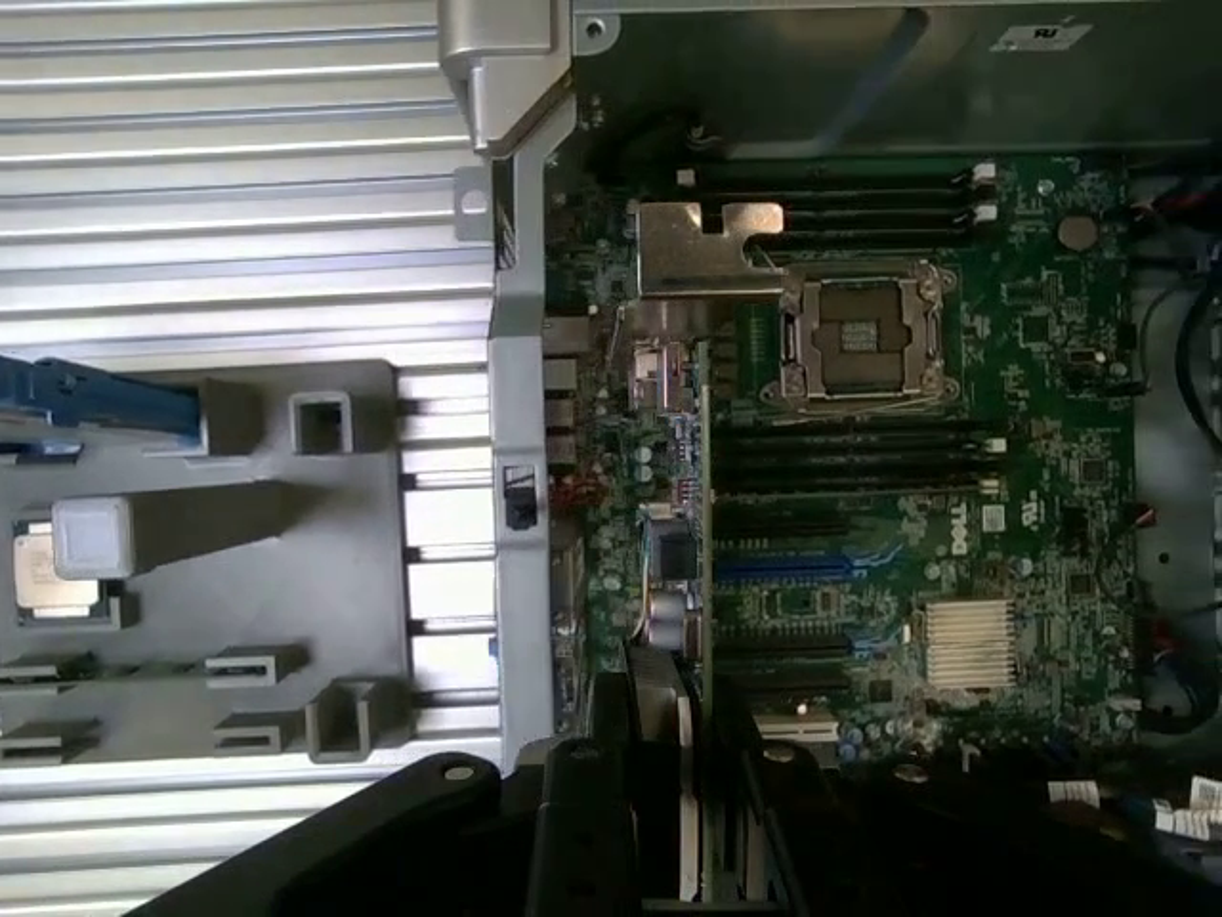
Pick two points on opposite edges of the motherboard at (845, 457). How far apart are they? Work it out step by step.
True size ≈ 30.3 cm
Opposite edges: (837, 162), (854, 761)
Apparent size = sqrt((854 - 837)^2 + (761 - 162)^2) = 599 px
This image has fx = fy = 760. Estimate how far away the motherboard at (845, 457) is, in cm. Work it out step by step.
Depth = focal length * true size / apparent size = 760 * 30.3 / 599 = 38.4 cm
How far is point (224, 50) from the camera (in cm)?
39.5
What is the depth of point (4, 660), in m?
0.395
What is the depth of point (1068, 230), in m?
0.376
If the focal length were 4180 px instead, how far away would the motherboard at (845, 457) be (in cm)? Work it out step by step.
Depth = focal length * true size / apparent size = 4180 * 30.3 / 599 = 211.4 cm
